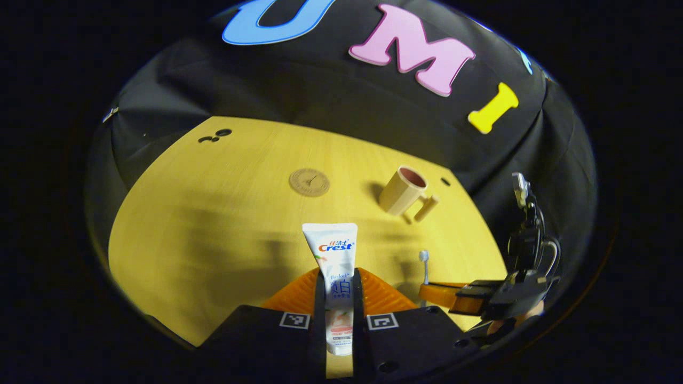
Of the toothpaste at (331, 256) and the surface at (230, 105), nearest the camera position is the toothpaste at (331, 256).
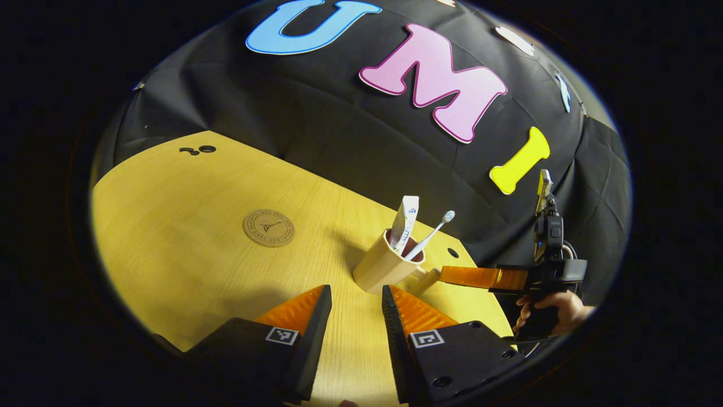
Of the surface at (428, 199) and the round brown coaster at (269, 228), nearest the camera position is the round brown coaster at (269, 228).
